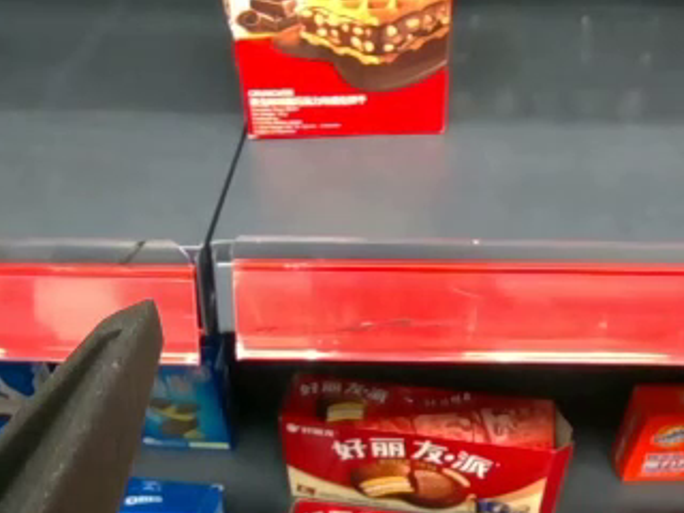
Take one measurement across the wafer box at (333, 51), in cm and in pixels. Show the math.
Actual size ≈ 9.5 cm
Endpoints: (234, 51), (447, 51)
Size in pixels = 447 − 234 = 213 px
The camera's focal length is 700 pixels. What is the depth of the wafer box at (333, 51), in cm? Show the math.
Depth = focal length × actual size ÷ size in pixels = 700 × 9.5 ÷ 213 = 31.2 cm
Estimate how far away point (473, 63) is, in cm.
39.6
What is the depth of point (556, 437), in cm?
57.1
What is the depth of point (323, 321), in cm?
28.2
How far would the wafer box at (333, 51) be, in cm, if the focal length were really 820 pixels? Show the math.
Depth = focal length × actual size ÷ size in pixels = 820 × 9.5 ÷ 213 = 36.6 cm
